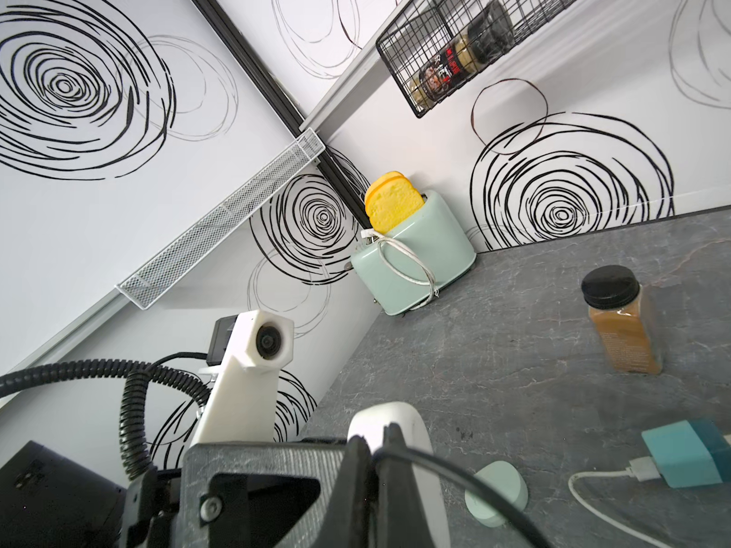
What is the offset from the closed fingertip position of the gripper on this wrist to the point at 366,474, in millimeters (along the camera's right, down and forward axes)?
(-8, -7, -25)

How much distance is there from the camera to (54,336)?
49.9 centimetres

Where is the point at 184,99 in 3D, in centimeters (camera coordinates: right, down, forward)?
(-36.0, -32.7, 64.9)

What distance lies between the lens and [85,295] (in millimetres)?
533

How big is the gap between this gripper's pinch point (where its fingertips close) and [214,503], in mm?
77

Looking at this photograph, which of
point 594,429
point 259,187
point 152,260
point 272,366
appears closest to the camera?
point 272,366

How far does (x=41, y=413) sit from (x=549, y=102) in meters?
0.874

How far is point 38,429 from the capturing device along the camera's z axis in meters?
0.492

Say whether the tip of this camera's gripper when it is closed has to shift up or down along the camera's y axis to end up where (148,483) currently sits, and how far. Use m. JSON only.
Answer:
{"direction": "down", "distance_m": 0.033}

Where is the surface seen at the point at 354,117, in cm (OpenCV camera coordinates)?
(-2.2, -33.1, 69.9)

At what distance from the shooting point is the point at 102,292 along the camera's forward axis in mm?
545

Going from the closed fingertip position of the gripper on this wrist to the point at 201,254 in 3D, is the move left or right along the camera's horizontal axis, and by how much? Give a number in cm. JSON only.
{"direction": "left", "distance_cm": 31.9}

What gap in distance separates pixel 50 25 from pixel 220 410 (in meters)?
0.720

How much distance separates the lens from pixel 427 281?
0.650 metres

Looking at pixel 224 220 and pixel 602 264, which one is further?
pixel 224 220

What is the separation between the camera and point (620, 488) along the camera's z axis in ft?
0.825

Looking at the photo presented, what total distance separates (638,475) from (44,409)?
2.449 ft

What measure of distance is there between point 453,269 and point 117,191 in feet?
2.095

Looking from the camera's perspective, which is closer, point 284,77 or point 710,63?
point 710,63

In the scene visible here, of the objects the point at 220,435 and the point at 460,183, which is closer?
the point at 220,435

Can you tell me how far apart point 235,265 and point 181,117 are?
0.953ft

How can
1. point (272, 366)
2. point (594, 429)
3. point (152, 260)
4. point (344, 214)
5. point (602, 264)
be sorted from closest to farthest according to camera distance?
point (272, 366) → point (594, 429) → point (602, 264) → point (152, 260) → point (344, 214)

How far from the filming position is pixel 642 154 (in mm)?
395

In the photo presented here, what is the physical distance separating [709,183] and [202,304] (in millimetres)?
834

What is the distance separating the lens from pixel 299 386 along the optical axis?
28.81 inches

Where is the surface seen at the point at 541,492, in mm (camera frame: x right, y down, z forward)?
(172, 198, 286)

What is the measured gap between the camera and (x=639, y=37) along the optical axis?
0.344 metres
